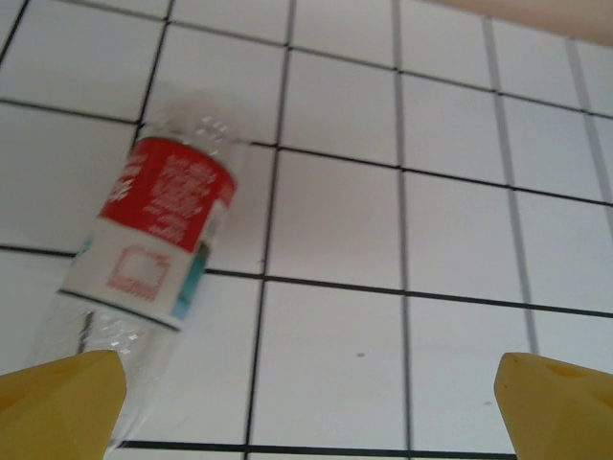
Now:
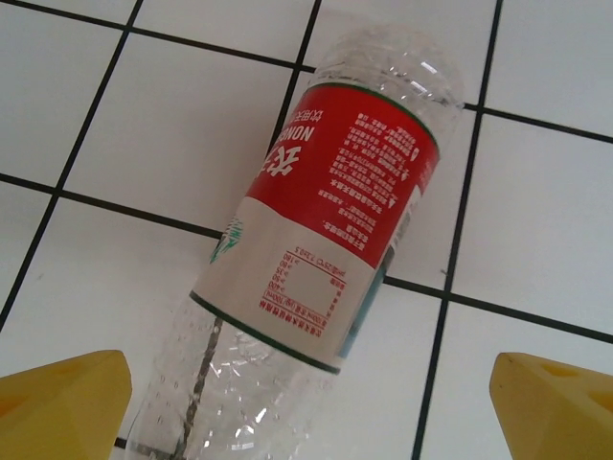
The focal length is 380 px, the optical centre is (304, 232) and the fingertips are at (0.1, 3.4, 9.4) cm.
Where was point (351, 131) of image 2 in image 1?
[164, 167]
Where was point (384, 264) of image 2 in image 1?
[203, 253]
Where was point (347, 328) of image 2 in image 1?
[176, 295]
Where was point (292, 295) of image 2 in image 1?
[130, 275]
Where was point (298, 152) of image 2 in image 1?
[130, 183]
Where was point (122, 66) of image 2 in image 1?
out of view
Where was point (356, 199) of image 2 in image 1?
[171, 210]
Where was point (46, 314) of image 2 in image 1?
out of view
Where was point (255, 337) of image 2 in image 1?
[107, 307]
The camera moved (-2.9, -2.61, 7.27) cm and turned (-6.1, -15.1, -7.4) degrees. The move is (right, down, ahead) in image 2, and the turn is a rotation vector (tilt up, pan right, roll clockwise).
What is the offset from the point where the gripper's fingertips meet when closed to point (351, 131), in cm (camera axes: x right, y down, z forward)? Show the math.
In image 1: (164, 167)
Lens distortion: small
With the camera's turn undone = (164, 167) rotated by (6.1, 15.1, 7.4) degrees = (279, 118)
Shift in x = 279 - 351 = -72 px
Pixels from centre = 279 - 304 = -25 px
Depth = (focal length · move right - pixels from centre · move ahead) / shift = (380 · (-2.9) - (-25) · 7.27) / (-72) = (-1102 - (-181.75)) / (-72) = -920.25 / (-72) = 12.8 cm
Right of the camera = (x - centre x) · depth / focal length = (351 - 304) · 12.8 / 380 = 1.6 cm
Down from the camera = (y - centre y) · depth / focal length = (131 - 232) · 12.8 / 380 = -3.4 cm
Offset = (right, down, depth) - fingertips = (1.6, -3.4, 12.8) - (0.1, 3.4, 9.4) = (1.5, -6.8, 3.4) cm
Would closing now pinch that exact spot? no
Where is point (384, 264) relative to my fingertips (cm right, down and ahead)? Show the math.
In image 1: (203, 253)
Lens distortion: small
With the camera's turn undone = (203, 253) rotated by (6.1, 15.1, 7.4) degrees = (306, 206)
Shift in x = 306 - 384 = -78 px
Pixels from centre = 306 - 304 = 2 px
Depth = (focal length · move right - pixels from centre · move ahead) / shift = (380 · (-2.9) - 2 · 7.27) / (-78) = (-1102 - 14.54) / (-78) = -1116.54 / (-78) = 14.3 cm
Right of the camera = (x - centre x) · depth / focal length = (384 - 304) · 14.3 / 380 = 3.0 cm
Down from the camera = (y - centre y) · depth / focal length = (264 - 232) · 14.3 / 380 = 1.2 cm
Offset = (right, down, depth) - fingertips = (3.0, 1.2, 14.3) - (0.1, 3.4, 9.4) = (2.9, -2.2, 4.9) cm
Would closing now pinch that exact spot? no
